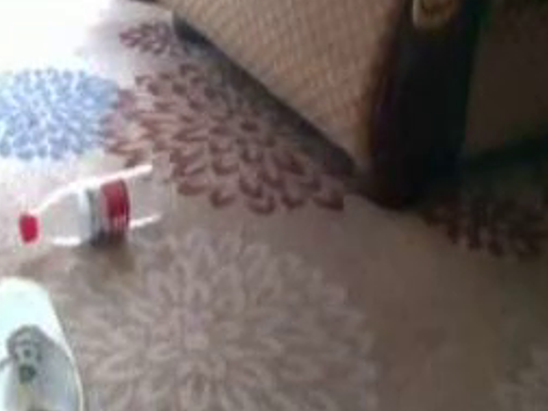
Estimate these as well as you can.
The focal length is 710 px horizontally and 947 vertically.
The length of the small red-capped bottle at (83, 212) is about 20.6 cm.
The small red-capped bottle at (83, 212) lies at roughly 97.0 cm from the camera.
